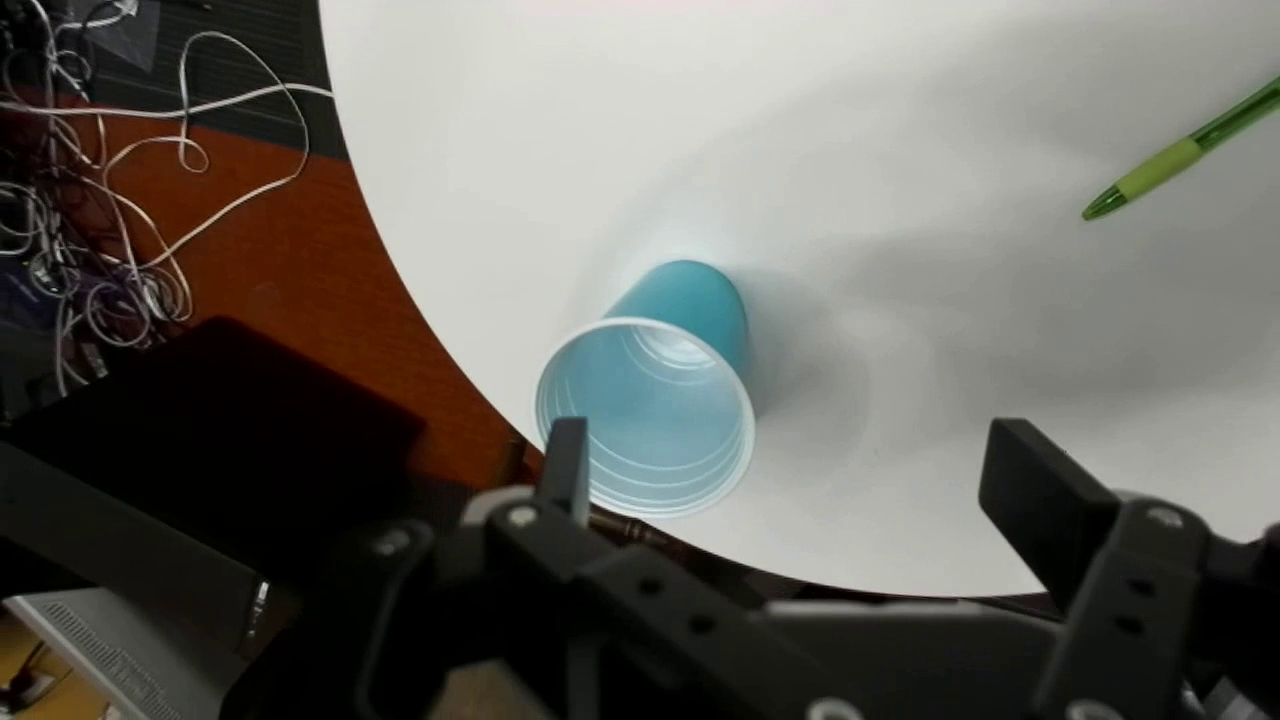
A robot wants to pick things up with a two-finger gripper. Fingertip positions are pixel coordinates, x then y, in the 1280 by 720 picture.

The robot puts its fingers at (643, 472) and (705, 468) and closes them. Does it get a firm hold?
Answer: No

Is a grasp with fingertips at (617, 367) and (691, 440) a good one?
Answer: No

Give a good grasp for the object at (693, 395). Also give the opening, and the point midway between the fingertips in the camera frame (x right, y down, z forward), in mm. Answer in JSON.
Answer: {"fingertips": [[592, 470], [760, 470]], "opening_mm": 83, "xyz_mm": [13, 52, 353]}

